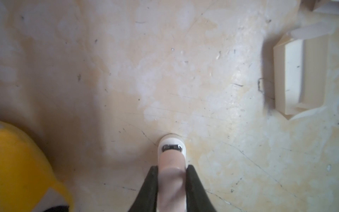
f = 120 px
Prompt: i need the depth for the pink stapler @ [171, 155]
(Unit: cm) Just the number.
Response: 9.1

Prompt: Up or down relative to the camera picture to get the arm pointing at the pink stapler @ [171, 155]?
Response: up

